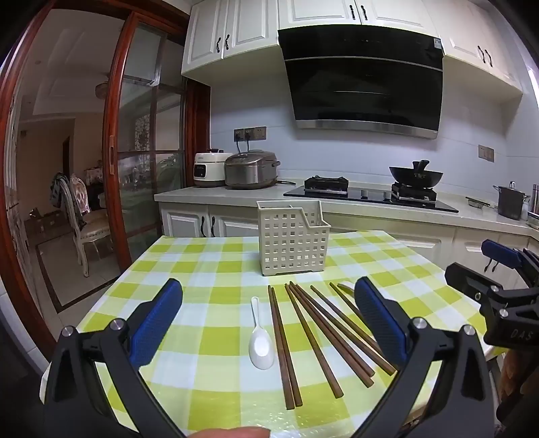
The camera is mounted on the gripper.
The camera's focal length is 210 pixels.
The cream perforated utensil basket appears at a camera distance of 41.0 centimetres.
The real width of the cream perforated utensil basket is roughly 14.6 centimetres.
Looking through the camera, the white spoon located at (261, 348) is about 22.8 centimetres away.
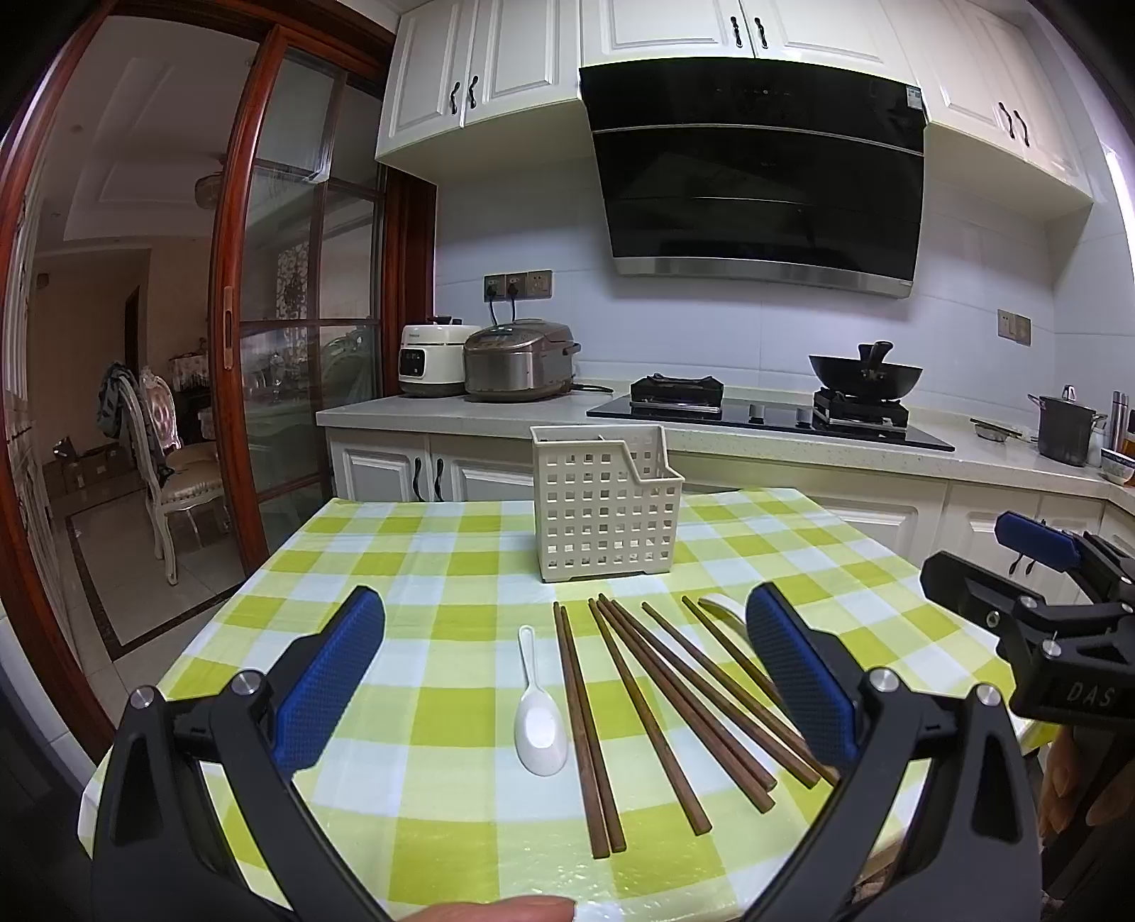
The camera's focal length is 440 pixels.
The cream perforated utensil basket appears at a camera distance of 41.8 centimetres.
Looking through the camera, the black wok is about 77.3 centimetres away.
